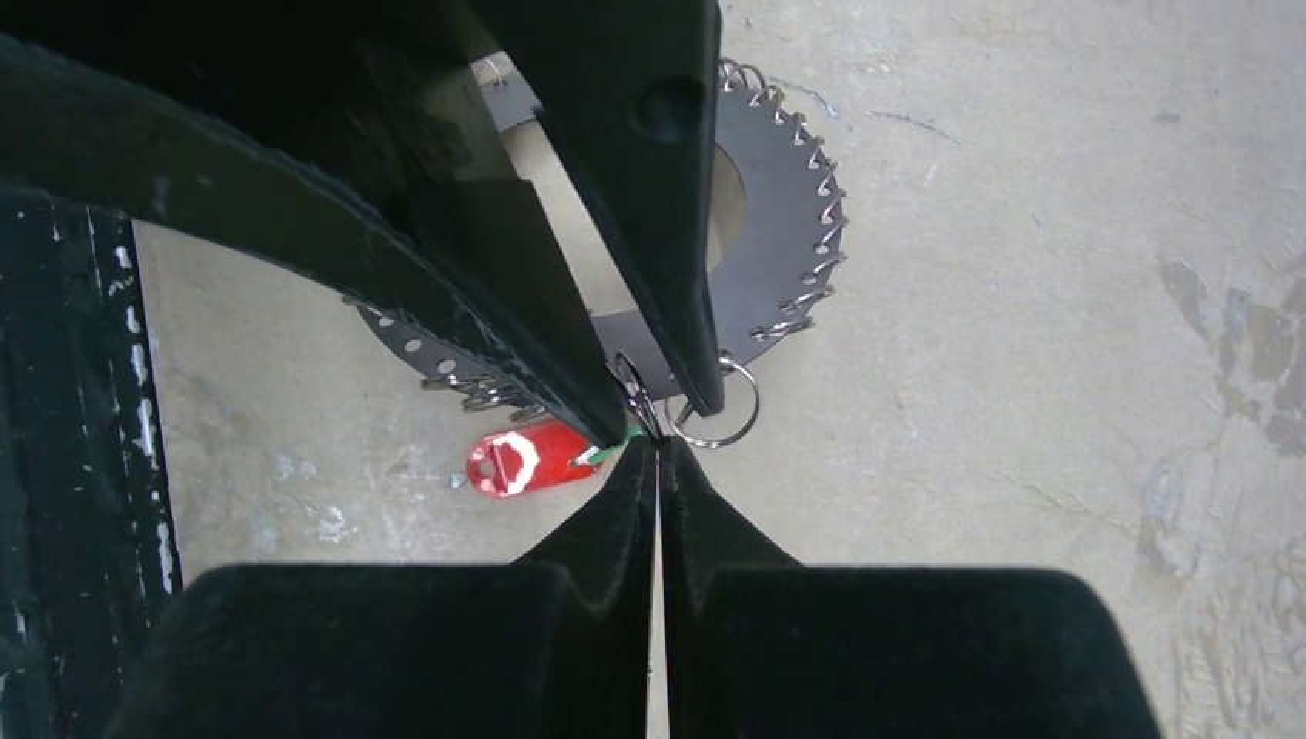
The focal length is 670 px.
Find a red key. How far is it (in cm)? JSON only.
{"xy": [519, 461], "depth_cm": 22.9}
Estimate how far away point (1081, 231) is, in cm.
24.4
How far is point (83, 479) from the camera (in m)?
0.22
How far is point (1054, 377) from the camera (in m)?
0.24
